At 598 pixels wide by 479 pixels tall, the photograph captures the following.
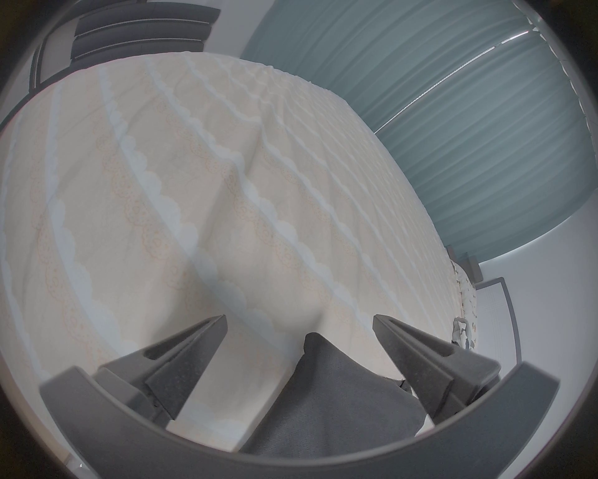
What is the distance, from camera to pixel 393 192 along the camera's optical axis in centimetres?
46.8

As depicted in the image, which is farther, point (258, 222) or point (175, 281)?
point (258, 222)

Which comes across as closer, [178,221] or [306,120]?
[178,221]

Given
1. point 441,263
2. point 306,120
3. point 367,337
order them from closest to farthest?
1. point 367,337
2. point 306,120
3. point 441,263

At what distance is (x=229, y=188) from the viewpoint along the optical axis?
12.9 centimetres

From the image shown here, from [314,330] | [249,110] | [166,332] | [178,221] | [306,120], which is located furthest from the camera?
[306,120]

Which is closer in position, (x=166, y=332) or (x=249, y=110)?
(x=166, y=332)

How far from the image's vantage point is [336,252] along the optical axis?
18.3 centimetres

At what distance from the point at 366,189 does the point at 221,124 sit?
286 millimetres

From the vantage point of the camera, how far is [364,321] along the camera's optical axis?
170 mm

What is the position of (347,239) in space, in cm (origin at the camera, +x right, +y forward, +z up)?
(6.3, 20.4, 0.0)

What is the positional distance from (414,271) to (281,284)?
1.162ft

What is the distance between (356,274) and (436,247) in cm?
84.1

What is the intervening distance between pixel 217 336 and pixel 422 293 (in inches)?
17.09

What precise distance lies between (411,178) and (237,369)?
1598 millimetres

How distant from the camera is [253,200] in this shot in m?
0.140

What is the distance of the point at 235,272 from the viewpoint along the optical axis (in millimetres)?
109

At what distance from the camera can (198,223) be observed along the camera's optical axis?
4.07 inches

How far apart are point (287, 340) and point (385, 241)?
0.814ft

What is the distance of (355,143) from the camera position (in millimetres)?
432

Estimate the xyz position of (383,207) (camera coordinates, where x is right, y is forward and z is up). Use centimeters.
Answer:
(19.4, 34.1, 7.3)

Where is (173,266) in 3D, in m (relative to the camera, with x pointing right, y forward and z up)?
(-0.078, 0.084, -0.016)

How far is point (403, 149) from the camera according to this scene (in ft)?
3.491
